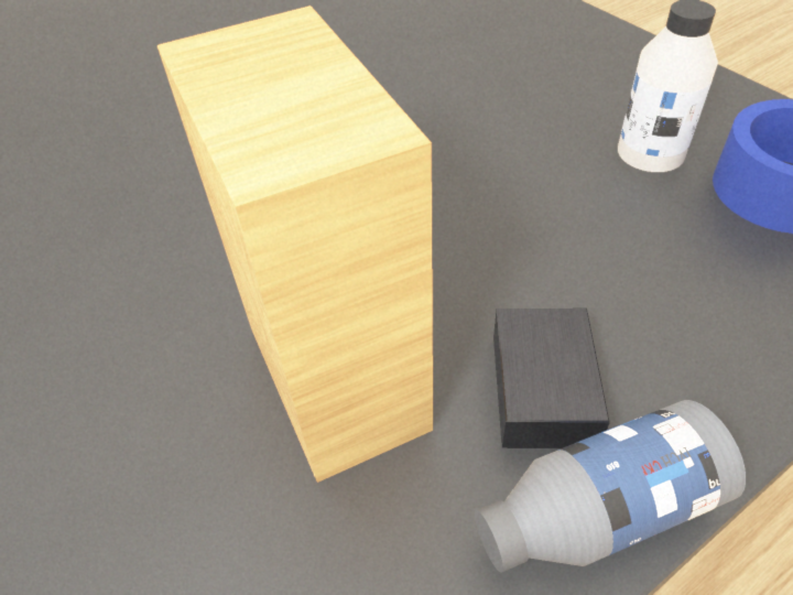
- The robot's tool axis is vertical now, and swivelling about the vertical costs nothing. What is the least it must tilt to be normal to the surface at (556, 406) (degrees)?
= 0
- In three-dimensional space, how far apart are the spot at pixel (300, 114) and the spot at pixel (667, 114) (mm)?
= 348
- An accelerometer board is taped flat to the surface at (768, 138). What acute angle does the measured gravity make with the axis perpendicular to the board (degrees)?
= 90
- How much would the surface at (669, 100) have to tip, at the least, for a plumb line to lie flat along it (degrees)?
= 0
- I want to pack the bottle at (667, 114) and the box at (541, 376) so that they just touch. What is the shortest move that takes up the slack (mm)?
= 187
